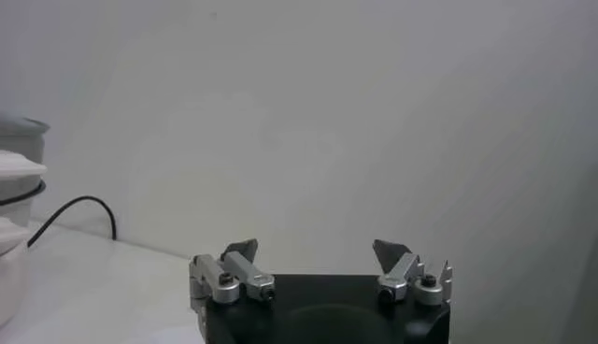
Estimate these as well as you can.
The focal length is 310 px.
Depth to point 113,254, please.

550 millimetres

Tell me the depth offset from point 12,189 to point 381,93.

225 millimetres

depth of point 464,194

509 millimetres

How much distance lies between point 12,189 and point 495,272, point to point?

659 millimetres

